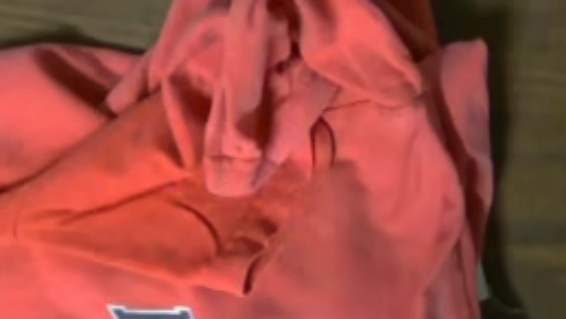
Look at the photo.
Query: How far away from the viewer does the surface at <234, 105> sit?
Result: 28.0 cm
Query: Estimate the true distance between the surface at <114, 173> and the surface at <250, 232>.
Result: 6.6 cm
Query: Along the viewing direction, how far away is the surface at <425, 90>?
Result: 27.6 cm
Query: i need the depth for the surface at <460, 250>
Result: 29.2 cm
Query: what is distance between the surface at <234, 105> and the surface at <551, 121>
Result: 14.0 cm
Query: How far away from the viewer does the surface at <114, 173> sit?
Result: 31.5 cm
